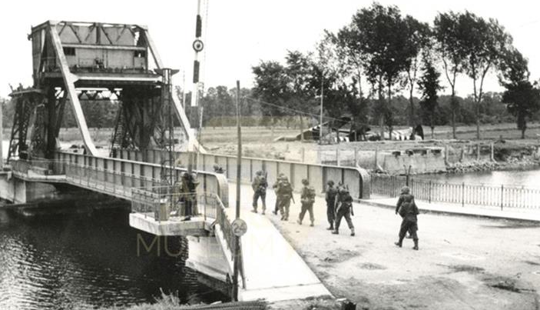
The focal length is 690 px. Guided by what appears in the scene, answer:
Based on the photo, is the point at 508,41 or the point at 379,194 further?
the point at 508,41

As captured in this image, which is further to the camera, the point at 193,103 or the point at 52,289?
the point at 52,289

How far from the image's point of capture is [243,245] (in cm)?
1774

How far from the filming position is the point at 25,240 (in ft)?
104

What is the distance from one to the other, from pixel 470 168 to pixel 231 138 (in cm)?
2566

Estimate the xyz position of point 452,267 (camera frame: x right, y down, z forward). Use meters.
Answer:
(4.18, 2.57, 15.78)

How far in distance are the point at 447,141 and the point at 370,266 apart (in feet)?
179

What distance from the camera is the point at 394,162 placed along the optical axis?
56.7 metres

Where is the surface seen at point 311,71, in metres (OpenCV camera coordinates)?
(3.74, -7.49, 62.02)

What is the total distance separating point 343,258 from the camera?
16.7 meters

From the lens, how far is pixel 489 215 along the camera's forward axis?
72.7 ft

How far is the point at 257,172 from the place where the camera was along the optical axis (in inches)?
911

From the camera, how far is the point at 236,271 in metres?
14.6

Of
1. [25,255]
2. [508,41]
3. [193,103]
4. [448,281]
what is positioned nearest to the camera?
[448,281]

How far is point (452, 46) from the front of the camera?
59818 millimetres

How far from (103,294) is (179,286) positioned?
241 centimetres

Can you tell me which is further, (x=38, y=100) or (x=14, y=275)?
(x=38, y=100)

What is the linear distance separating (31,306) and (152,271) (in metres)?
4.94

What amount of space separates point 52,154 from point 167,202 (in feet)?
80.1

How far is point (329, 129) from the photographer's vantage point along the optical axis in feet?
221

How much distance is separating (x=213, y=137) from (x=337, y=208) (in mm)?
59205

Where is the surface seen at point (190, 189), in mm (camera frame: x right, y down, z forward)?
(-2348, 1026, 20353)

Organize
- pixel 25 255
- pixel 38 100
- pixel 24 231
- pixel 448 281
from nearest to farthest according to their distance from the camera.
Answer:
pixel 448 281 → pixel 25 255 → pixel 24 231 → pixel 38 100
